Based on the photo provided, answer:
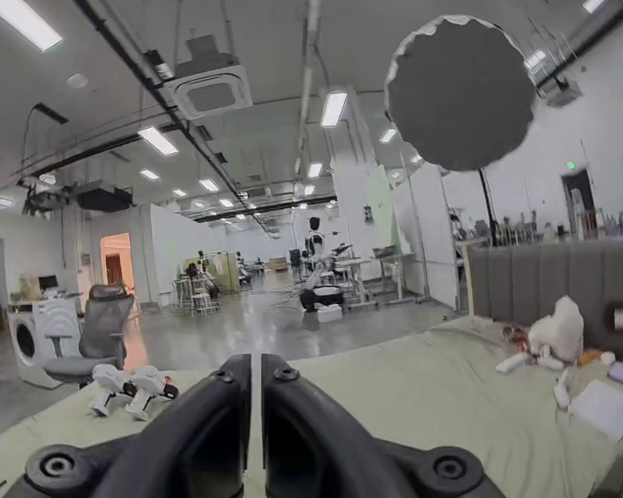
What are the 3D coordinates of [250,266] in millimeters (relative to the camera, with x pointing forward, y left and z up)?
(7750, 1763, -517)

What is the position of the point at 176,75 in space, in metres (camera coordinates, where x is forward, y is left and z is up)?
(2.658, 1.594, 2.218)

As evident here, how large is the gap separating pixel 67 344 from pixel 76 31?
5.01 metres

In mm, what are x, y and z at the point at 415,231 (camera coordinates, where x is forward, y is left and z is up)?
(3898, -1550, 237)

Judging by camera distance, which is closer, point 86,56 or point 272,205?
point 86,56

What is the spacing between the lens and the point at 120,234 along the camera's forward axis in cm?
628.8

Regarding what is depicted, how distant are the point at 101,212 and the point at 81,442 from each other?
310.90 inches

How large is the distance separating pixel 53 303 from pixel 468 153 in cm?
345.5

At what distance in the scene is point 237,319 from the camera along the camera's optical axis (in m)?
4.67

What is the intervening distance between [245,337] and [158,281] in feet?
13.62

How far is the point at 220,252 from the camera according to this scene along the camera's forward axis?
7717 mm

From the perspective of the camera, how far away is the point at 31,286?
1.55 meters

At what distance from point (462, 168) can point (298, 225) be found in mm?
6832

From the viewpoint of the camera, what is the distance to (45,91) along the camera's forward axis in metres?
3.13

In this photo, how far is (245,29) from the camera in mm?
3921

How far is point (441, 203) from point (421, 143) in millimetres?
1790

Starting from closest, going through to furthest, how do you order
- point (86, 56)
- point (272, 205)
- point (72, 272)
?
point (86, 56), point (72, 272), point (272, 205)

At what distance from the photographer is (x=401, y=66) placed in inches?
43.41

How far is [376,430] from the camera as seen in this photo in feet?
2.02

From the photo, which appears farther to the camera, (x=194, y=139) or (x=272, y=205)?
(x=272, y=205)

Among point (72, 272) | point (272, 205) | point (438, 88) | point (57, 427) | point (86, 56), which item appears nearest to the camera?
point (57, 427)

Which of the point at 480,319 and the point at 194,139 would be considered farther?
the point at 194,139

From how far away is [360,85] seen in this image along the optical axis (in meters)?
6.21
